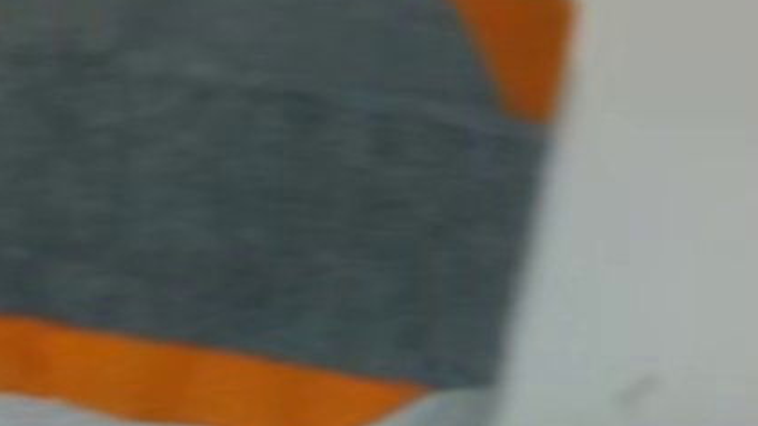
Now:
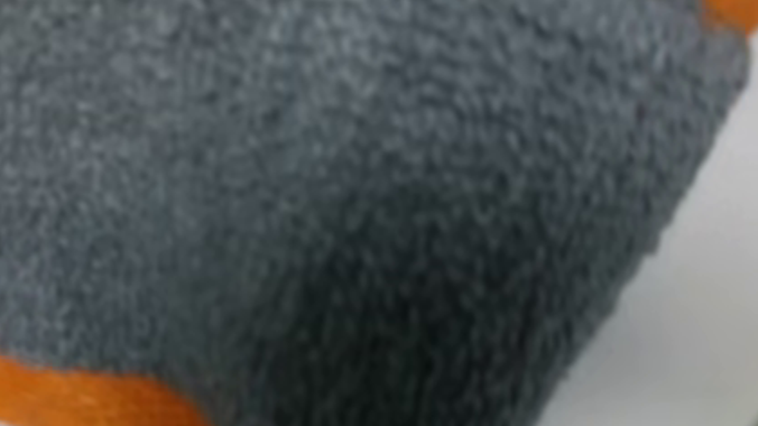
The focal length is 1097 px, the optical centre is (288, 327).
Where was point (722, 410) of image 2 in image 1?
out of view
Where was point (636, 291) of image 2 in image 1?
out of view
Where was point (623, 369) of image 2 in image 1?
out of view
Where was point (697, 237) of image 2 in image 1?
out of view
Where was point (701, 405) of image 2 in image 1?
out of view
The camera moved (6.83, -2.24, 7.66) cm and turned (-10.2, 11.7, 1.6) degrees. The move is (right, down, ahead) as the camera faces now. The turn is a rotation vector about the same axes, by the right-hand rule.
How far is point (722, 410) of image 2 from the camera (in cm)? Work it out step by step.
Match in image 1: out of view, so can't triangulate
Depth by eye ≈ 20.1 cm
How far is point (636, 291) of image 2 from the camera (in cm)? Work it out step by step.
Match in image 1: out of view, so can't triangulate
Depth by eye ≈ 18.5 cm
